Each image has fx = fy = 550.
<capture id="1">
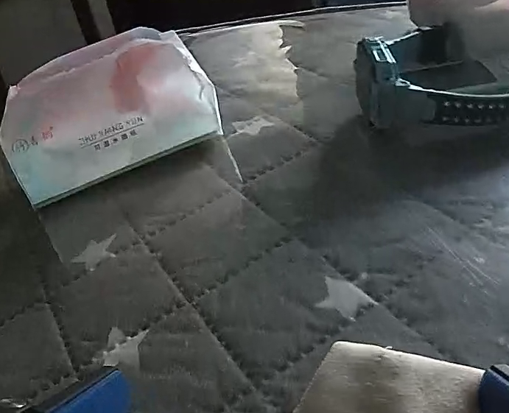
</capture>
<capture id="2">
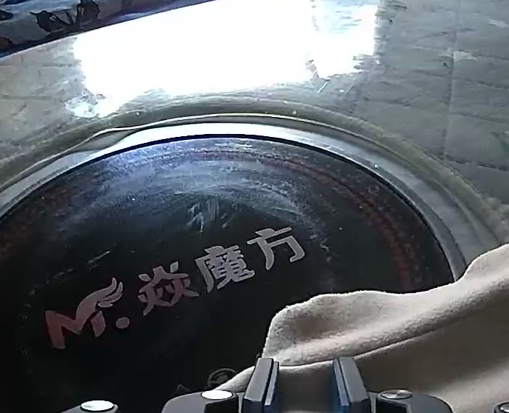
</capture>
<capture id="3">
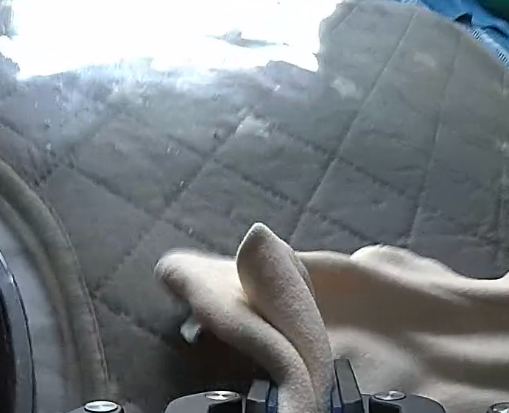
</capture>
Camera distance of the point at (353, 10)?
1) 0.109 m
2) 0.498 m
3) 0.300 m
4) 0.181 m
2
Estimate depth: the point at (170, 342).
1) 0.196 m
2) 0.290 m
1
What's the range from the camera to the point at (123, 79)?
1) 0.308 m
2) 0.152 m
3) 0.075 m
1
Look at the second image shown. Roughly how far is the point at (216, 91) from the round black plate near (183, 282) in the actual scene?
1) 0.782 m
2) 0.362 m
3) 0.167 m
3
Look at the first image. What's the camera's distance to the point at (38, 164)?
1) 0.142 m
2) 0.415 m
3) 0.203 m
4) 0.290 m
4
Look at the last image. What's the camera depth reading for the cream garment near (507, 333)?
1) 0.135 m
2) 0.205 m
2
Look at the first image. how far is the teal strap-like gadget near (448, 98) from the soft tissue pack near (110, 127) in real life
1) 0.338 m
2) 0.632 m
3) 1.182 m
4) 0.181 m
4
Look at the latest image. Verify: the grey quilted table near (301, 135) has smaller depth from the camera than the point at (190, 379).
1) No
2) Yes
1
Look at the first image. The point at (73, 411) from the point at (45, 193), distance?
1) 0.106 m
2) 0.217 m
2
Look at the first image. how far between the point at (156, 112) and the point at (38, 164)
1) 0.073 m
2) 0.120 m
1
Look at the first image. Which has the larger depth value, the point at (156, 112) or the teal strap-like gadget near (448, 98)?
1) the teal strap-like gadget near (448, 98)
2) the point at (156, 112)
2
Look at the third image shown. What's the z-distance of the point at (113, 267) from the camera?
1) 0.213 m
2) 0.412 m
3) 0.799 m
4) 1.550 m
1
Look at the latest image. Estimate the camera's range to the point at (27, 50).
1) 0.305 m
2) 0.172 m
1
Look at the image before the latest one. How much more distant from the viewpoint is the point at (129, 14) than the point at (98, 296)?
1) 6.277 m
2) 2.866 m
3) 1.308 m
3
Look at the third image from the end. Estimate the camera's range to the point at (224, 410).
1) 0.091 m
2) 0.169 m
2
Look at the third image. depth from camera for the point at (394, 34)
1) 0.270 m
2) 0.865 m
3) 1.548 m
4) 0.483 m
4
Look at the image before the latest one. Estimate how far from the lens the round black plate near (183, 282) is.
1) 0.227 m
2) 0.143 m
1
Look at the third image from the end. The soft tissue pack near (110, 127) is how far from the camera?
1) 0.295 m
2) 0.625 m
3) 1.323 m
1
